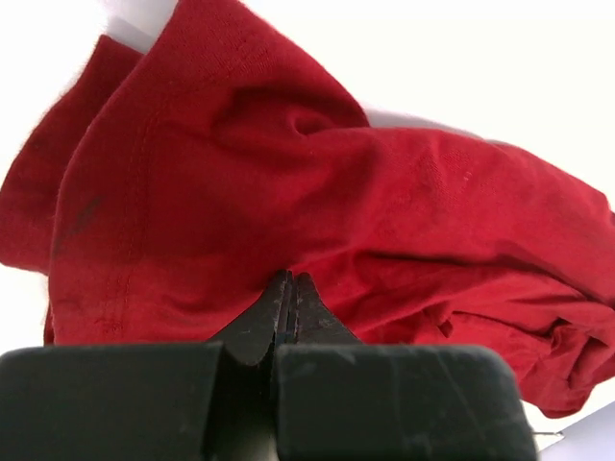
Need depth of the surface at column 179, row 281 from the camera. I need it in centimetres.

The camera is 14.4 centimetres from the surface at column 179, row 281.

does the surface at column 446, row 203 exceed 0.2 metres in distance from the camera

No

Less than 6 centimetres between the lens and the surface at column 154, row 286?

No

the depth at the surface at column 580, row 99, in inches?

Somewhere near 6.7 inches.

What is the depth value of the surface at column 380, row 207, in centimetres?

About 14.6 centimetres.

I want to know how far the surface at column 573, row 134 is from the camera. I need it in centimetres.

Its depth is about 18.3 centimetres.

